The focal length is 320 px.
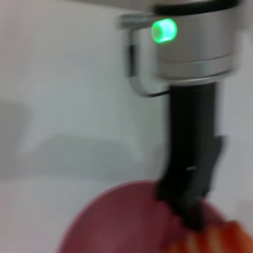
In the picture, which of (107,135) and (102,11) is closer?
(107,135)

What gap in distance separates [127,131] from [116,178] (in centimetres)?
8.3

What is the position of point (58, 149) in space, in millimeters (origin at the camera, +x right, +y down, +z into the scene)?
(-87, 29, 411)

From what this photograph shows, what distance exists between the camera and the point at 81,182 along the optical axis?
38.9cm

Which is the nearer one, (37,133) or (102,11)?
(37,133)

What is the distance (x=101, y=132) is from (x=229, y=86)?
0.28m

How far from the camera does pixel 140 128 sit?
47.1 cm

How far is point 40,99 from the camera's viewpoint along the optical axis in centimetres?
46.0

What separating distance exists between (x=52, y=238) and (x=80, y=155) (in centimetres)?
11.1

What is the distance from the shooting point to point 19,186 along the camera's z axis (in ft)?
1.21

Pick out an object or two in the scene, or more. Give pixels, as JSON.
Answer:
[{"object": "bowl", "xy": [116, 224]}, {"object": "bread", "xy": [210, 242]}]

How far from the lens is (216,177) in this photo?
444 millimetres

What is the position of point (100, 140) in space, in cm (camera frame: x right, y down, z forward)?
(-3.5, 1.8, 43.9)

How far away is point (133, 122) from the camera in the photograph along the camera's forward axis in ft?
1.56

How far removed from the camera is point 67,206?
0.36 meters

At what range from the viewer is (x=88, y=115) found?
18.18 inches

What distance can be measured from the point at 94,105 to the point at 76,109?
30mm
